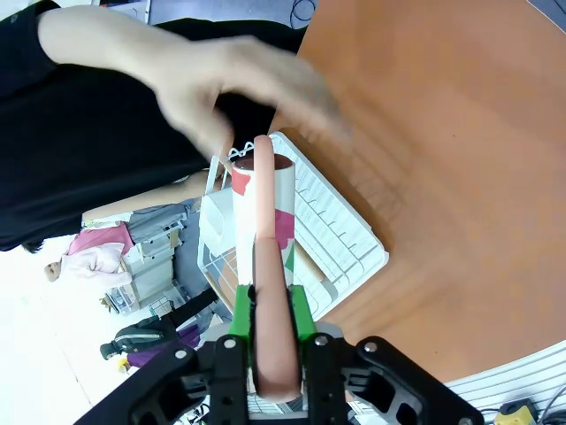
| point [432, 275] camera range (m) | 0.45 |
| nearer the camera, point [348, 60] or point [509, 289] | point [509, 289] |
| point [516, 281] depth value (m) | 0.33 |
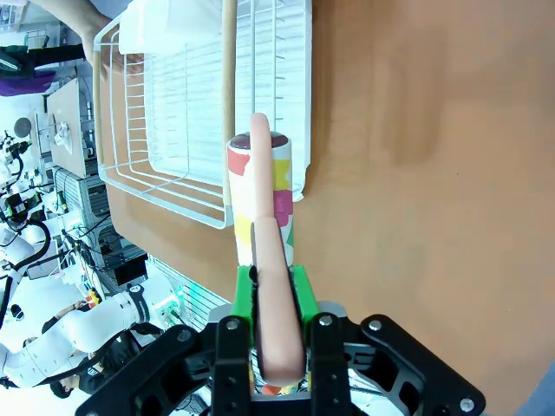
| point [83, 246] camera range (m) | 1.78 |
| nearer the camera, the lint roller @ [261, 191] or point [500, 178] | lint roller @ [261, 191] |
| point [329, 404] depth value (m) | 0.08 |
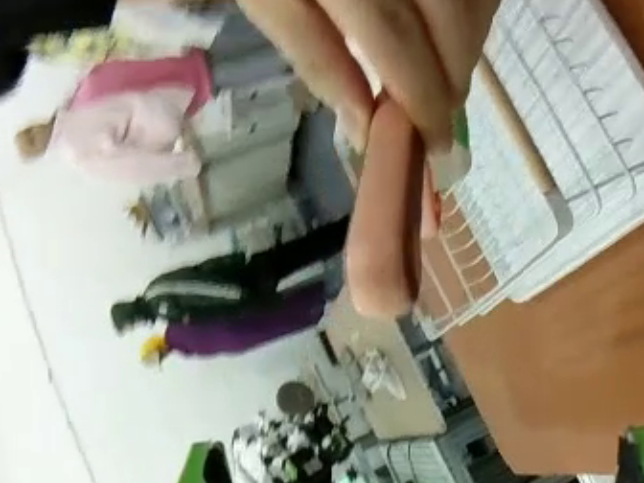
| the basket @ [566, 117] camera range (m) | 0.65 |
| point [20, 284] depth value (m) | 4.87 |
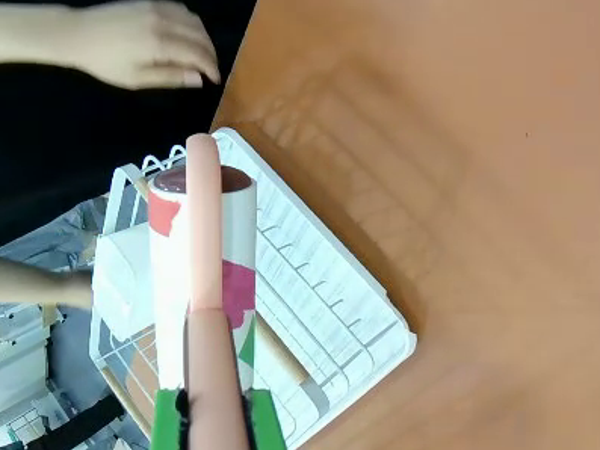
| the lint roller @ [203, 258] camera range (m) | 0.17 |
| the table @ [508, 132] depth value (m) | 0.38 |
